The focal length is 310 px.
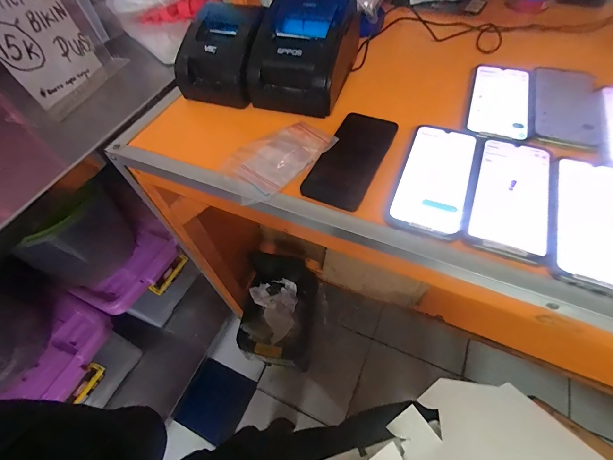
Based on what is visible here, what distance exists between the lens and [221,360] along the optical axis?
3.440 feet

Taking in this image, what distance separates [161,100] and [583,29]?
753mm

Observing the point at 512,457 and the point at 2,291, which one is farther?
the point at 2,291

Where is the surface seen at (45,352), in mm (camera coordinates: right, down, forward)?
(-646, 302, 763)

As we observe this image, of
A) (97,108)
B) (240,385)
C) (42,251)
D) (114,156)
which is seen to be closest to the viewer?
(114,156)

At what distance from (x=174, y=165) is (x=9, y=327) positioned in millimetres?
659

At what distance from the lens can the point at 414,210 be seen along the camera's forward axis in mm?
338

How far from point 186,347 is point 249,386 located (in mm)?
287

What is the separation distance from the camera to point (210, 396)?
1047 mm

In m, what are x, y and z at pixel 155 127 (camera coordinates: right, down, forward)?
(-0.236, -0.160, 0.483)

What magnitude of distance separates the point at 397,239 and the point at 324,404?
864 millimetres

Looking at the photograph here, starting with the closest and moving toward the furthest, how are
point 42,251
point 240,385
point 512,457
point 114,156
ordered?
point 512,457
point 114,156
point 42,251
point 240,385

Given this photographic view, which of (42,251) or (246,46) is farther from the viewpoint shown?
(42,251)

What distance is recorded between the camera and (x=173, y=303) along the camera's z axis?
106.8 cm

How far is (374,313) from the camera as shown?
1.11 metres

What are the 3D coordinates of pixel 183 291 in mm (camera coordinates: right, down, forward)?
(-441, 220, 1101)

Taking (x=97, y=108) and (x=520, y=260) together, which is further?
(x=97, y=108)

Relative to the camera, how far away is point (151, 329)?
1022mm

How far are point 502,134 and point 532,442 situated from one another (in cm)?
38.1

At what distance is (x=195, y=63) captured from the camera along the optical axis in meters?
0.47

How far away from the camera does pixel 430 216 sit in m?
0.33

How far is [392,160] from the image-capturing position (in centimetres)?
39.1

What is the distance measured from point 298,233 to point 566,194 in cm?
31.0
